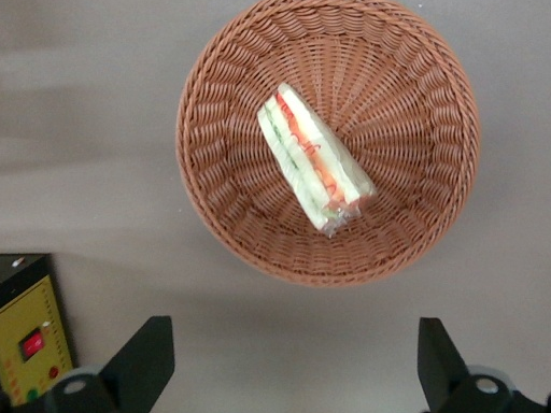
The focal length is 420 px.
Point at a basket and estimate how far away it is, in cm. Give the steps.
Position in the image: (413, 88)
Edges: (221, 30), (434, 243)
Span in pixels = √((434 - 221)² + (243 - 30)²) = 301 px
Real span ≈ 28.7 cm
Distance from the camera = focal length · real span / span in pixels = 420 · 28.7 / 301 = 40.0 cm
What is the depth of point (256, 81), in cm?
42.6
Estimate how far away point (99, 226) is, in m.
0.495
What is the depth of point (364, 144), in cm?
43.5
